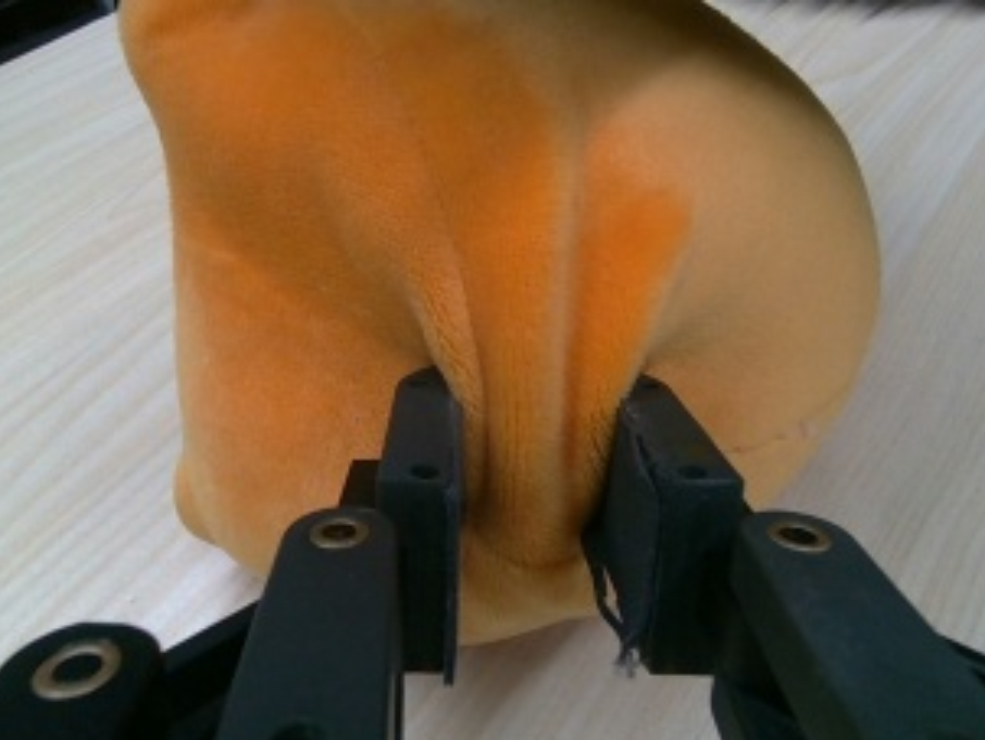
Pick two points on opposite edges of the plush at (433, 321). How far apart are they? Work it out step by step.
Actual span ≈ 11.5 cm
Endpoints: (177, 321), (872, 321)
Apparent span = 872 - 177 = 695 px
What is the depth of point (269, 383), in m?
0.103
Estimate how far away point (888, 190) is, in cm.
24.3
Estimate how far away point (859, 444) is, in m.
0.180
